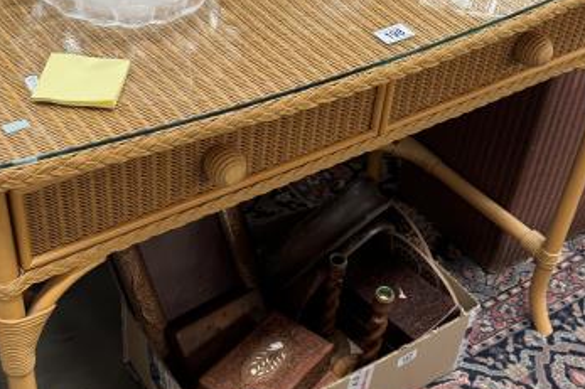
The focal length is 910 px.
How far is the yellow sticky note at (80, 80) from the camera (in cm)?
86.7
